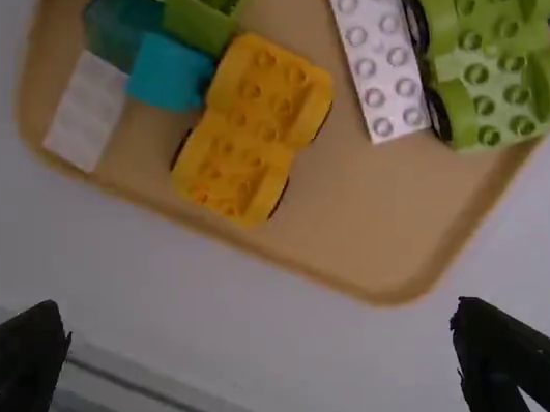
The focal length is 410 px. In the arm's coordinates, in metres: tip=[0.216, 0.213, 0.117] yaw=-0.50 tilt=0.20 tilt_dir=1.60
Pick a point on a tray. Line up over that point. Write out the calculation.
Tray: pixel (365, 245)
Where the gripper would land: (283, 177)
Offset right in the image ≈ 0.049 m
Offset up in the image ≈ -0.053 m
Image right, in the arm's axes = (cos(yaw), sin(yaw)) = (cos(-0.50), sin(-0.50)) = (0.878, -0.479)
Image up, in the arm's axes = (-sin(yaw), cos(yaw)) = (0.479, 0.878)
Move = offset right · image right + offset up · image up = 0.049 · (0.878, -0.479) + (-0.053) · (0.479, 0.878) = (0.018, -0.070) m
New position = tip + move = (0.216, 0.213) + (0.018, -0.070) = (0.234, 0.143) m
Length of the move = √(0.018² + (-0.070)²) = 0.072 m
Lined up before moving (within 0.02 m)? 0.072 ≥ 0.02, so no
